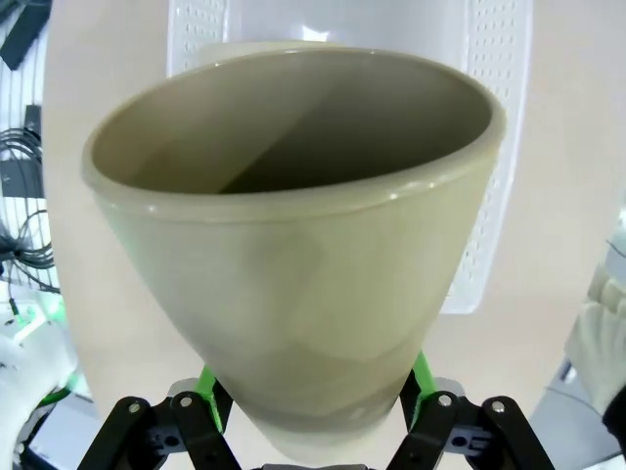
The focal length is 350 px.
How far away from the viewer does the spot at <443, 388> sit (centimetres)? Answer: About 10.2 cm
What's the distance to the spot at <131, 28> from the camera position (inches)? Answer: About 9.2 in
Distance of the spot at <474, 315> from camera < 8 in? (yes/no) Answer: No
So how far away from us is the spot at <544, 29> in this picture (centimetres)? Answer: About 22.2 cm
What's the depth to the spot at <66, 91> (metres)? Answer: About 0.251 m
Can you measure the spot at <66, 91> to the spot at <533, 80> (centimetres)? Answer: About 41.9 cm
